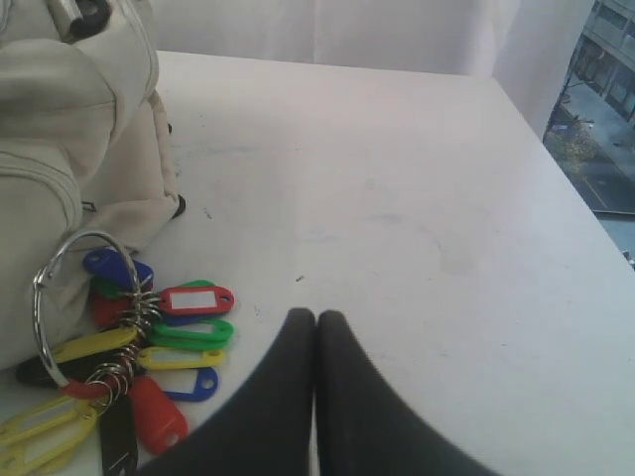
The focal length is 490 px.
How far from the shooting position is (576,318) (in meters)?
0.333

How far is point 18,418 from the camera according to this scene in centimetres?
25.0

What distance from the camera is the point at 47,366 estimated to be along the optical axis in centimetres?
22.5

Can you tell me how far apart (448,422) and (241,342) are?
0.127m

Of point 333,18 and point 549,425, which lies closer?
point 549,425

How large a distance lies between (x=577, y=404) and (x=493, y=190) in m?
0.218

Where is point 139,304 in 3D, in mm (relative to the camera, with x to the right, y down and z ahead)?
(-107, 54, 296)

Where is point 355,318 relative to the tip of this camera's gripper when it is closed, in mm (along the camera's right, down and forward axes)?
(27, 36, 203)

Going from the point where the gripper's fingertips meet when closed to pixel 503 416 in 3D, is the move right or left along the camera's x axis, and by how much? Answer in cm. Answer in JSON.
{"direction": "right", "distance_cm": 10.4}

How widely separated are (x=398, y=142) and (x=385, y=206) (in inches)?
4.74

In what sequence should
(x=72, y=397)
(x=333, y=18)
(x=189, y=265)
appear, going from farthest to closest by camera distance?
(x=333, y=18) > (x=189, y=265) > (x=72, y=397)

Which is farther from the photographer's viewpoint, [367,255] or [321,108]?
[321,108]

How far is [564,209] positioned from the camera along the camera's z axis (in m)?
0.436

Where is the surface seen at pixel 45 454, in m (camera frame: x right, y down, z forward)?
(-0.130, 0.115, 0.237)

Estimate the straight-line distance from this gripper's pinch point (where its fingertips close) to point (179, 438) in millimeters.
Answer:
167

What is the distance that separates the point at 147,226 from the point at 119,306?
0.069 m

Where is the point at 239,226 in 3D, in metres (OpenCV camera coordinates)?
(-0.061, 0.008, 0.391)

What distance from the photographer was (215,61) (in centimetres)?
67.2

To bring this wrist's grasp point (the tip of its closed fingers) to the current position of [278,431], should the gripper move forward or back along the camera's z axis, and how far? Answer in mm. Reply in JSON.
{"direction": "back", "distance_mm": 52}

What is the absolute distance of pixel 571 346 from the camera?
314 mm

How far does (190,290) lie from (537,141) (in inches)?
16.23

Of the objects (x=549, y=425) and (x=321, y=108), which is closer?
(x=549, y=425)

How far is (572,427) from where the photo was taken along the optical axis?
269 mm

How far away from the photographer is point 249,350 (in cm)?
29.7

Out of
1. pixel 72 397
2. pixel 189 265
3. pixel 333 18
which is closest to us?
pixel 72 397

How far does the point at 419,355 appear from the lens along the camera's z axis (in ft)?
0.991

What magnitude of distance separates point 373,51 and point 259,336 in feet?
1.747
